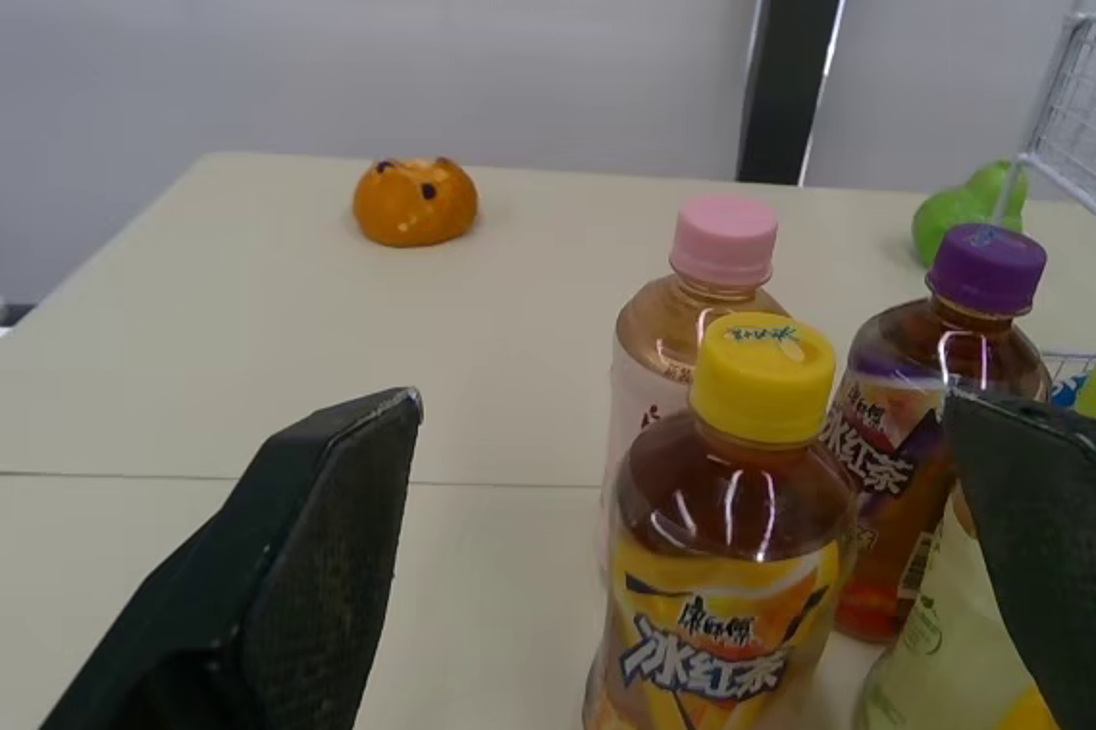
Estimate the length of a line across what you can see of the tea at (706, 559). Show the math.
Actual size ≈ 5.4 cm
Edge pixels: (608, 546), (845, 578)
Apparent size = √((845 - 608)² + (578 - 546)²) = 239 px
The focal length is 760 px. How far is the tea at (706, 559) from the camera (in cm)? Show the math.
Distance from the camera = focal length · actual size / apparent size = 760 · 5.4 / 239 = 17.2 cm
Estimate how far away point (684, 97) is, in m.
0.794
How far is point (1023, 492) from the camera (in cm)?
8.2
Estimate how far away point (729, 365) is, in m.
0.156
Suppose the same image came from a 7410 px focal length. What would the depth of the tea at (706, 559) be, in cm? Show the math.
Distance from the camera = focal length · actual size / apparent size = 7410 · 5.4 / 239 = 167.4 cm
